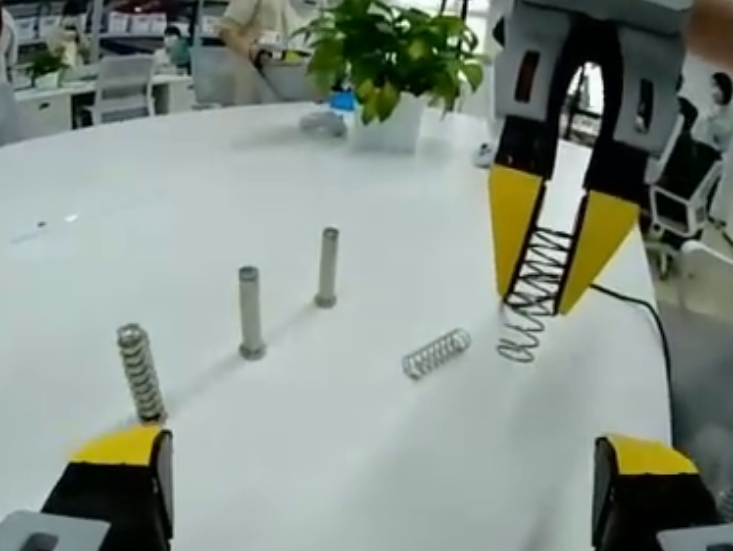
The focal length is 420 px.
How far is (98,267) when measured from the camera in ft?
0.995

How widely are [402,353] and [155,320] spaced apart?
17.0 cm

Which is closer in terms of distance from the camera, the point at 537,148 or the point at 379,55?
the point at 537,148

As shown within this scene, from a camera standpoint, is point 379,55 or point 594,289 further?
point 379,55

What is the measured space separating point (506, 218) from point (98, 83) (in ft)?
10.009

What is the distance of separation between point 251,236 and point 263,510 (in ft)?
0.937

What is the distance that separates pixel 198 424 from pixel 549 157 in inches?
8.04

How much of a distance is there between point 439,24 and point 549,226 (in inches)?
17.25

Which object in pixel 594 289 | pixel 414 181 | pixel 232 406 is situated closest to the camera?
pixel 232 406

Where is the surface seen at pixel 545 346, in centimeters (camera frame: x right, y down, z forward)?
(13.3, 5.5, 28.6)

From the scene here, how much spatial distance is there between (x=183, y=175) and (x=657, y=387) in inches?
24.14

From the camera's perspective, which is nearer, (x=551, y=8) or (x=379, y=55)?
(x=551, y=8)

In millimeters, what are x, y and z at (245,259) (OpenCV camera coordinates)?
(-106, -13, 352)

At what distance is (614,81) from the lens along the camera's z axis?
0.134 m

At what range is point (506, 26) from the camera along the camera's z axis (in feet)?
0.482

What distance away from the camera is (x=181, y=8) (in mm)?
3263

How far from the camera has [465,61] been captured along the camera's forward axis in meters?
0.732

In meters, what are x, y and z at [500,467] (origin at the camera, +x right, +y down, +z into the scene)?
(0.067, 0.100, 0.188)

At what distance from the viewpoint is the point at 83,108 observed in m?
2.239

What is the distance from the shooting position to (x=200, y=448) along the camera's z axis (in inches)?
7.07

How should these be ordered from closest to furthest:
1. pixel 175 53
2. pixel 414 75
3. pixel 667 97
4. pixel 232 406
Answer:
pixel 667 97 < pixel 232 406 < pixel 414 75 < pixel 175 53

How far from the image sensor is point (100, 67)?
6.934 feet

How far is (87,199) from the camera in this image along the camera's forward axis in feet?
1.417
